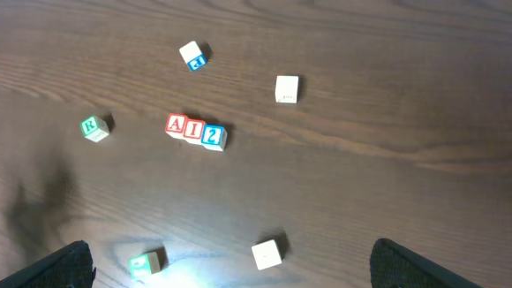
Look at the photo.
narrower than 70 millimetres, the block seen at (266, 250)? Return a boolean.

true

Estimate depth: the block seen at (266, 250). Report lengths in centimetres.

It's roughly 36.4 centimetres from the lens.

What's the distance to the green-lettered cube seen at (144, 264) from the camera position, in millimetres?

Its depth is about 394 millimetres.

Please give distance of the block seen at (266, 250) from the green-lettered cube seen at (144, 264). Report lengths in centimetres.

It's about 16.9 centimetres.

